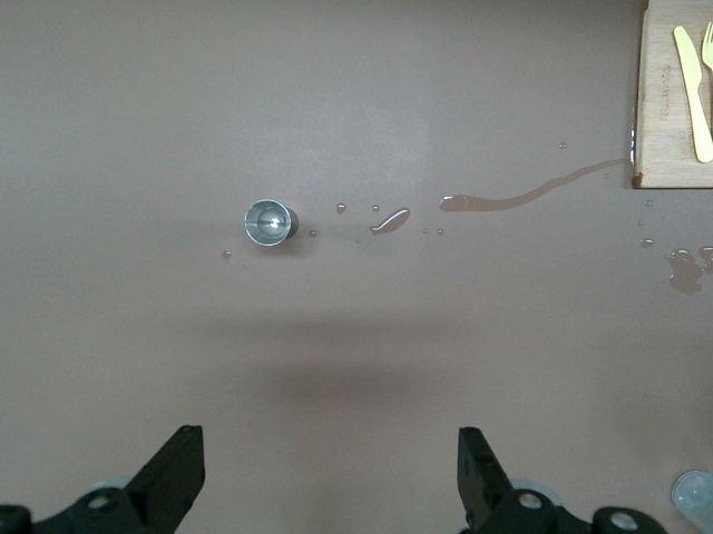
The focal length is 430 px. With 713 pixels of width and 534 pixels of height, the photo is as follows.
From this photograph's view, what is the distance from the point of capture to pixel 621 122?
559 millimetres

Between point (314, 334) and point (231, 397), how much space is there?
14.4cm

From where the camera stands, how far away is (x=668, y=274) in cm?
58.7

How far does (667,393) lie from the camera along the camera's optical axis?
1.998ft

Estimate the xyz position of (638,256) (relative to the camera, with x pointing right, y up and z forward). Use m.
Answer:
(0.379, 0.021, 0.583)

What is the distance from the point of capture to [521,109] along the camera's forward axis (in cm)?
55.3

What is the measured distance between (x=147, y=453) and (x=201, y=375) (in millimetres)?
136

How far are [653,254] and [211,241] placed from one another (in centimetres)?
59.3

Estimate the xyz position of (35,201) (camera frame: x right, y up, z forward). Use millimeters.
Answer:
(-414, 89, 544)

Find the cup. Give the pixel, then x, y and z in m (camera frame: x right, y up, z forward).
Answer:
(269, 220), at (-0.099, 0.055, 0.468)

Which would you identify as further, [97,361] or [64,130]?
[97,361]

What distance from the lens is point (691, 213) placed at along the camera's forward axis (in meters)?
0.577

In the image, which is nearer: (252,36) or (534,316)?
(252,36)

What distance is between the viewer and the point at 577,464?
61.8cm

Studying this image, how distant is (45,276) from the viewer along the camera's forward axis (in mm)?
556

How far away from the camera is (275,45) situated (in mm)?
533

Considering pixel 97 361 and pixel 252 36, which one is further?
pixel 97 361

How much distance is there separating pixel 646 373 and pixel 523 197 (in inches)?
12.19
